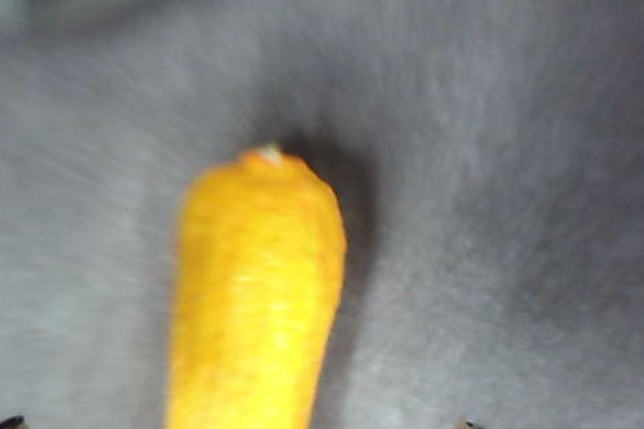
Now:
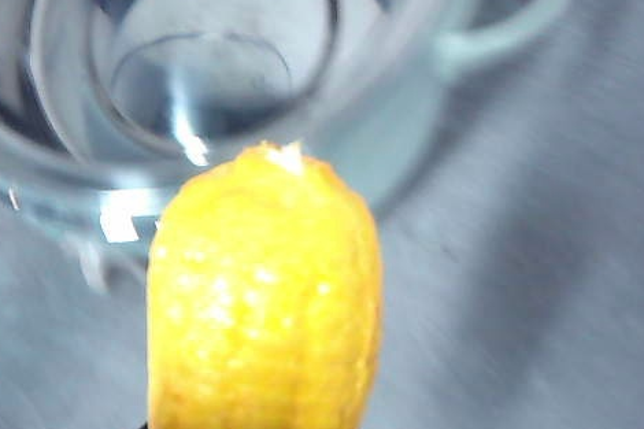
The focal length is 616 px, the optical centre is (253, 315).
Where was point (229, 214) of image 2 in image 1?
moved
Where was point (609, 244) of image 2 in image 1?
out of view
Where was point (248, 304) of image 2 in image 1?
moved
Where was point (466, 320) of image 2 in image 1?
[529, 74]
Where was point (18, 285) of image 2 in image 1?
out of view
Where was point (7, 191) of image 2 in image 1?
out of view
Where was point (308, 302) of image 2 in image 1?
moved
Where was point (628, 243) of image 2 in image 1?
out of view
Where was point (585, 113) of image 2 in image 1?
out of view
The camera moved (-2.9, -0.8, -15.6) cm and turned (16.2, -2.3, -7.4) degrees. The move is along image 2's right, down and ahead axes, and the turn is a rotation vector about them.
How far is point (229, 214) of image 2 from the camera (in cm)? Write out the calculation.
Match in image 1: it moved, so can't triangulate
Depth ~ 9.1 cm
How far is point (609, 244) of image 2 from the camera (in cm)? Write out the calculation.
Match in image 1: out of view, so can't triangulate
Depth ~ 31.3 cm
